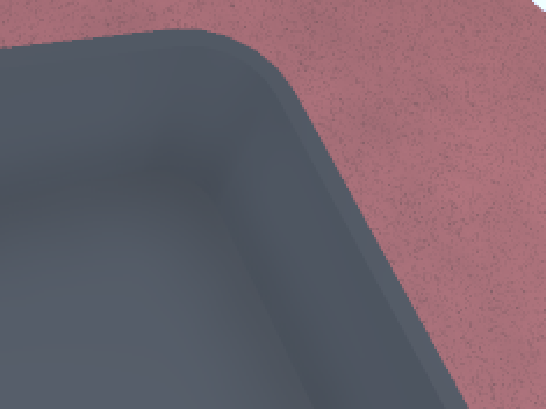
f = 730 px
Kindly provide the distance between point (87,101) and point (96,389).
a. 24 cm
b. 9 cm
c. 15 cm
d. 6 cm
b
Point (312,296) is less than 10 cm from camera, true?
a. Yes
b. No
b
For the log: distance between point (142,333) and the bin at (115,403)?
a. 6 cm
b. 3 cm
b
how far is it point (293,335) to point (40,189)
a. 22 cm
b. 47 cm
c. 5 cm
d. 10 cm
d
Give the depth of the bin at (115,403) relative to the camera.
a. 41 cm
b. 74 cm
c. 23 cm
c
